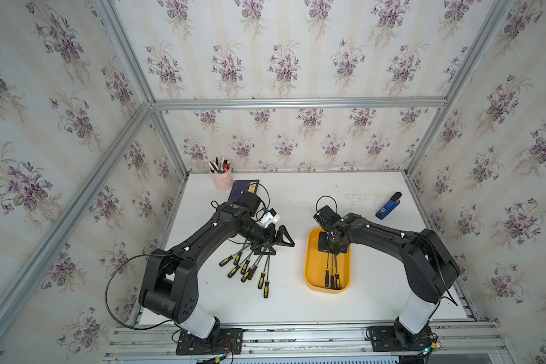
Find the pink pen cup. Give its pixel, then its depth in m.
(221, 171), 1.052 m
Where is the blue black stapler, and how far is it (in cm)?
(394, 201), 105.7 cm
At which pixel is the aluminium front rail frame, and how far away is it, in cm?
(470, 339), 76.6 cm
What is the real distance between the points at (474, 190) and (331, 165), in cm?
60.9
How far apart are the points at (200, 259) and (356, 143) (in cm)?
92.4
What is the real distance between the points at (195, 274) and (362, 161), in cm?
101.9
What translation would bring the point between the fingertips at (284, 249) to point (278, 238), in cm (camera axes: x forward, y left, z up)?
-9.0, 1.9, 5.5
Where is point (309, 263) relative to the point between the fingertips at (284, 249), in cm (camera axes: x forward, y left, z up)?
11.6, -9.1, -8.0
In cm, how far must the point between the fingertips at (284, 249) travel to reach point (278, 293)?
17.3
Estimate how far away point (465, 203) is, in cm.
90.7
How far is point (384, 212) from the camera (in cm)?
104.3
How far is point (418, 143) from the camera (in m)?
1.147
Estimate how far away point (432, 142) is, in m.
1.099
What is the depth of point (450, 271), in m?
0.493
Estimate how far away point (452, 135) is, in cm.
97.3
